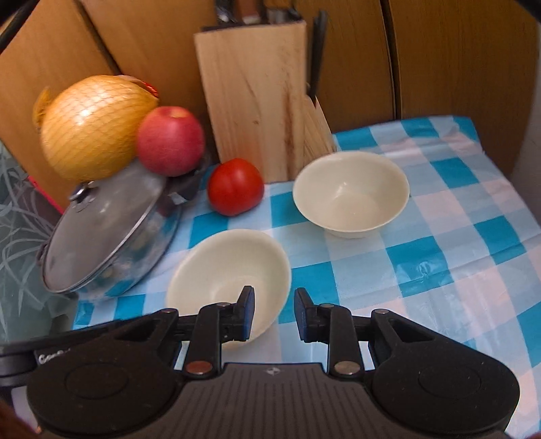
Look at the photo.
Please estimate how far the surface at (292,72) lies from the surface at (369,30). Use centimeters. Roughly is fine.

16 cm

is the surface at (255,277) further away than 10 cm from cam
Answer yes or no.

yes

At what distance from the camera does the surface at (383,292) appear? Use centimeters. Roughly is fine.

21 cm

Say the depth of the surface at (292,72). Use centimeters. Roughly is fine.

21 cm

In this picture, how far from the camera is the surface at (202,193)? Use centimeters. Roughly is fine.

37 cm

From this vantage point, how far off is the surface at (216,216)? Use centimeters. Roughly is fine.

33 cm

